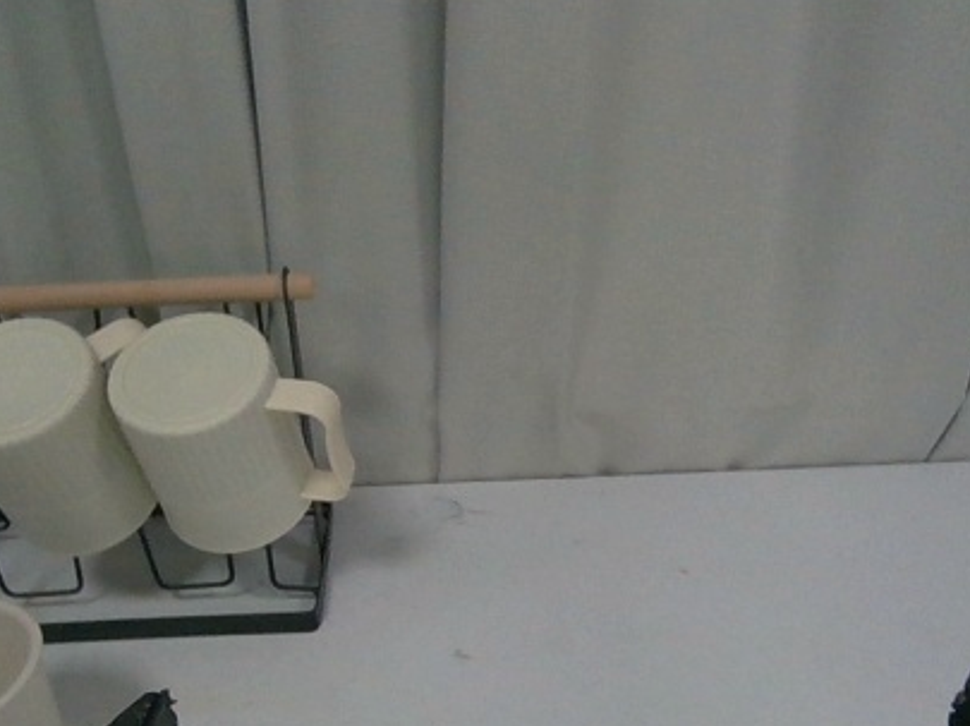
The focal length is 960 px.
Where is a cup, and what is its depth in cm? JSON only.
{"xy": [204, 410], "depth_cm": 41.8}
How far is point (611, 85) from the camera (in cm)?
48.3
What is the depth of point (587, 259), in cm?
54.0
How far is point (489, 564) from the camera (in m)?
0.569
